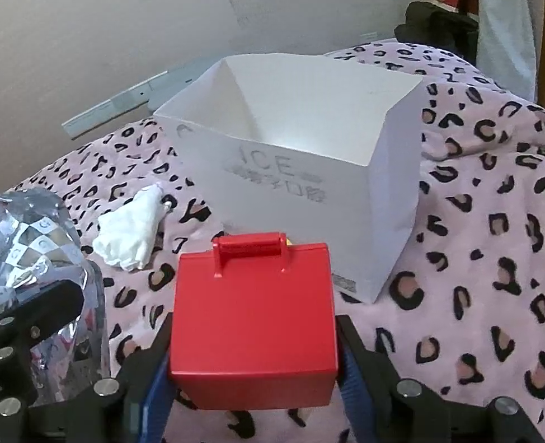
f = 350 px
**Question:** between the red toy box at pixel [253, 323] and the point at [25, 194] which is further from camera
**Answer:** the point at [25, 194]

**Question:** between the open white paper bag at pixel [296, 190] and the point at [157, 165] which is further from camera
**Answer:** the point at [157, 165]

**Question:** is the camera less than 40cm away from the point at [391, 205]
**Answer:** yes

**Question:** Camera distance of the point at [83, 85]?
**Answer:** 1.141m

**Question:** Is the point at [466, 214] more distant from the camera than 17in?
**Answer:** no

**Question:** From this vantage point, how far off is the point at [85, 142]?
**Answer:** 1.307m

